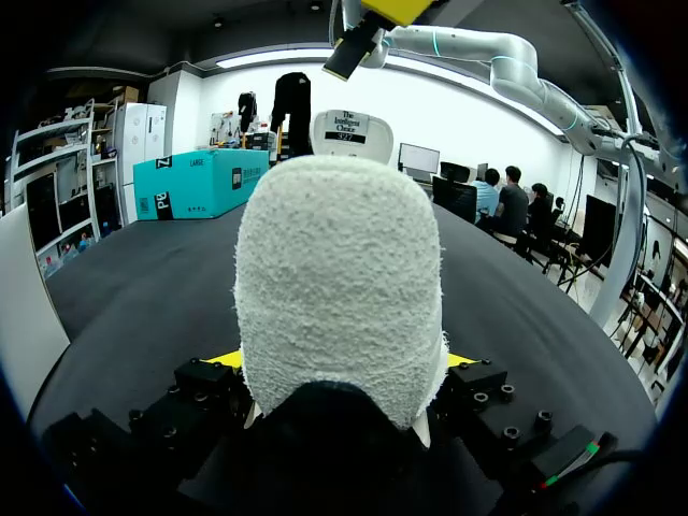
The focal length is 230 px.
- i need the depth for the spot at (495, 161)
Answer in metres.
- 2.875 metres.
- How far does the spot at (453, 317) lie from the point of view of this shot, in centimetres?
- 20.1 centimetres.
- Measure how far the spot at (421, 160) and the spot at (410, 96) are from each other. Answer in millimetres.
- 1043 millimetres.
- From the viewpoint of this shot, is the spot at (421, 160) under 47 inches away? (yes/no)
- No.
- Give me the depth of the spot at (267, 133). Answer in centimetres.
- 238.3 centimetres.
